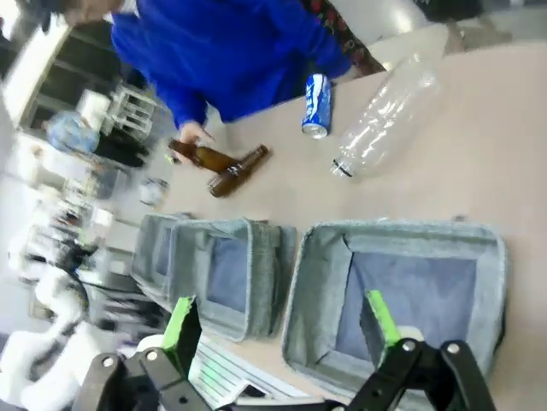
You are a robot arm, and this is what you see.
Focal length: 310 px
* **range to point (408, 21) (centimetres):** 151.6
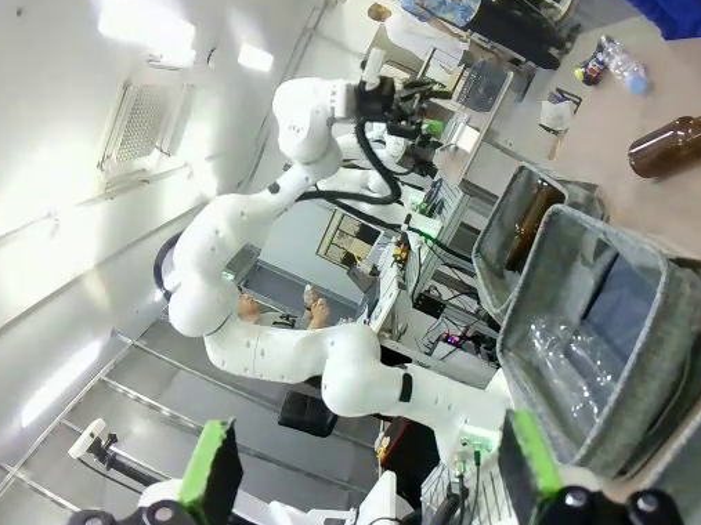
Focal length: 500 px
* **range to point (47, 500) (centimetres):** 230.1
